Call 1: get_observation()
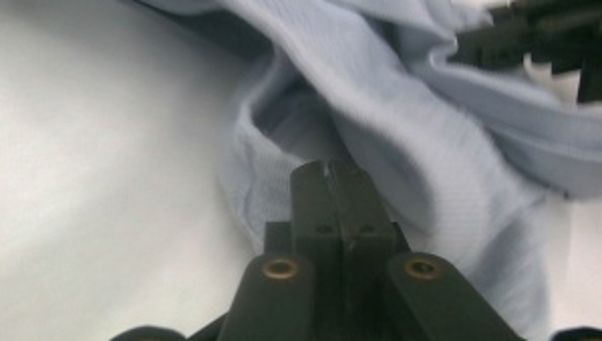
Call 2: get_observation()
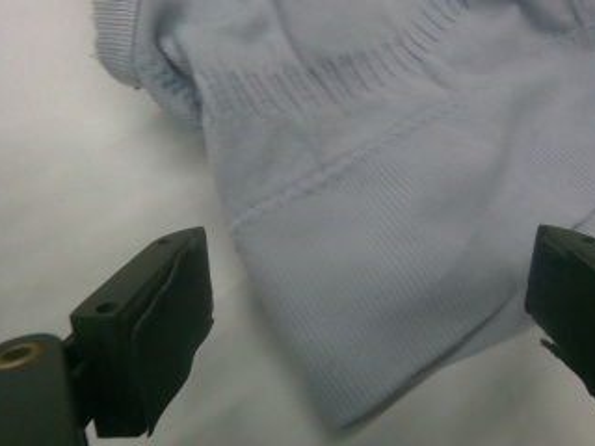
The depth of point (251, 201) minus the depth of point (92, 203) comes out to -1.3 inches.
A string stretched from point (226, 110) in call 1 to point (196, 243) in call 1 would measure 2.3 inches.
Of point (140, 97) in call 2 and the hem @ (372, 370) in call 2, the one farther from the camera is point (140, 97) in call 2.
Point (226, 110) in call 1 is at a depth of 7.2 inches.
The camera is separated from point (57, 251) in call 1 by 5.1 inches.
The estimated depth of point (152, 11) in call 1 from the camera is 7.5 inches.
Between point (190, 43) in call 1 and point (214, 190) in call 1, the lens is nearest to point (214, 190) in call 1.
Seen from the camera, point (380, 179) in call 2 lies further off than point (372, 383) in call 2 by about 0.8 inches.
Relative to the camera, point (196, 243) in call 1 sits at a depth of 5.9 inches.
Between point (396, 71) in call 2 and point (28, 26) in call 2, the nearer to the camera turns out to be point (396, 71) in call 2.
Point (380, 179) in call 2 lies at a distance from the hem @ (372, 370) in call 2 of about 2.0 inches.
